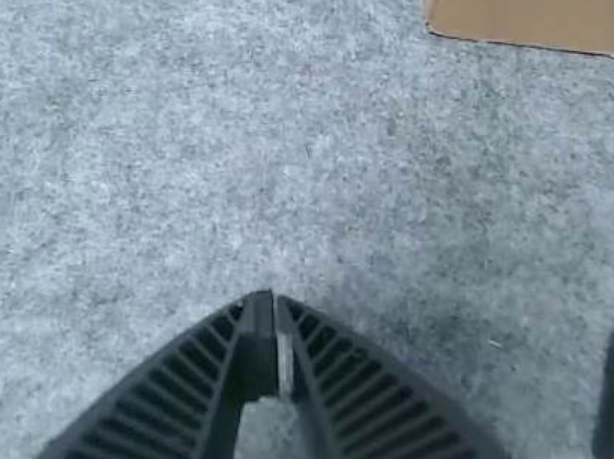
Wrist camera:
camera depth of the point at (222, 228): 190 millimeters
the point at (580, 140) depth from viewpoint: 217 millimeters
viewer distance to the point at (424, 206): 200 millimeters
distance from camera to the point at (194, 162): 198 millimeters
